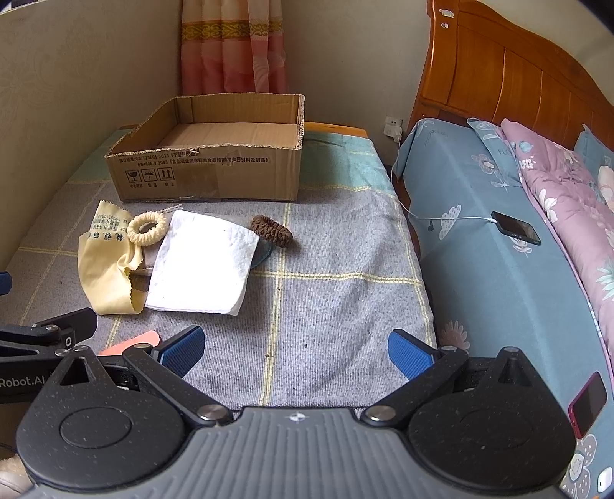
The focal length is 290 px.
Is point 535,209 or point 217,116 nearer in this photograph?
point 217,116

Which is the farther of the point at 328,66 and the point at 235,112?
the point at 328,66

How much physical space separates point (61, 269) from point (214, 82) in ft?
2.559

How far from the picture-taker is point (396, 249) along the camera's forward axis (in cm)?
31.7

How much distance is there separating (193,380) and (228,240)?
0.441 feet

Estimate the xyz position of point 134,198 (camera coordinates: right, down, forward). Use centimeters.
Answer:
(-22.3, -8.9, 33.8)

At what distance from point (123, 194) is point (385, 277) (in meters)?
0.350

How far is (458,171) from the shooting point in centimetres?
72.3

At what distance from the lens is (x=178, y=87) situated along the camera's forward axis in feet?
2.518

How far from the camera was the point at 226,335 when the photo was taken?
237mm

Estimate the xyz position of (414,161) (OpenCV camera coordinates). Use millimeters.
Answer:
(470, -413, 1037)

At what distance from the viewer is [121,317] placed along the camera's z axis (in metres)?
0.236

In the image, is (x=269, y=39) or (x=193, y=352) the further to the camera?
(x=269, y=39)

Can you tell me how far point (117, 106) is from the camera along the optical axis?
0.489 metres

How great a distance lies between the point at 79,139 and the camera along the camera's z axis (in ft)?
1.303

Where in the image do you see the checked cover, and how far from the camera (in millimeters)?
[326,269], 292 millimeters

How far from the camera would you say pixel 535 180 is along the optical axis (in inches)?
25.21

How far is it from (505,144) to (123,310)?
1169 mm
